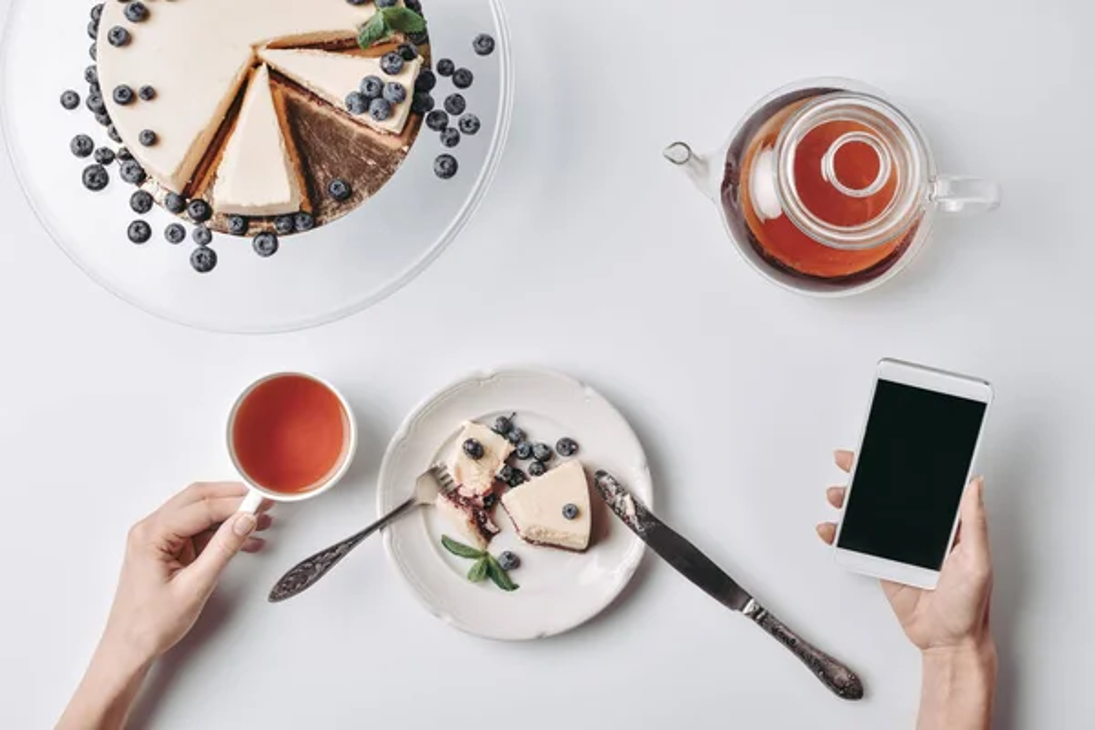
Question: Width across the white plate, please. (Unit: cm) Digits only.
Answer: 19.7

Question: What's the depth to the smartphone in cm? Digits only.
Answer: 118.2

Question: If I set the silver knife beside the silver fork, which one is bigger?
Answer: silver knife

